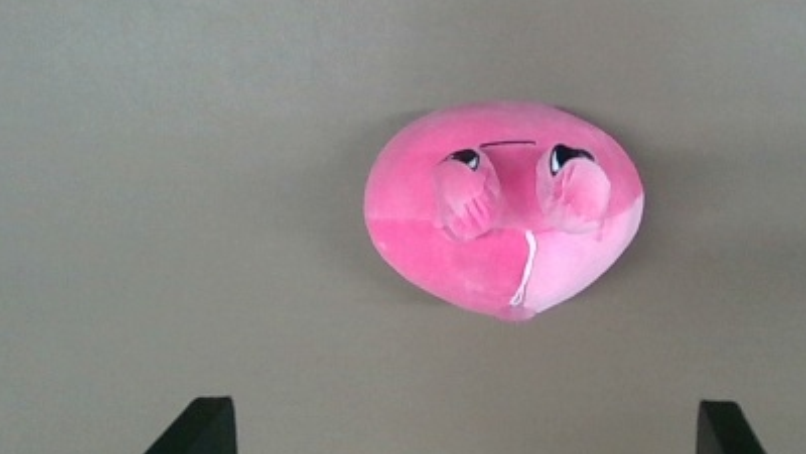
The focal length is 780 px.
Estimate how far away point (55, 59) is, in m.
0.599
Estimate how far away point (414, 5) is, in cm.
60.5
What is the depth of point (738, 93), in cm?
62.1
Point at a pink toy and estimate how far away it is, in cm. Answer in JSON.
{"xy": [502, 204], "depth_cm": 46.4}
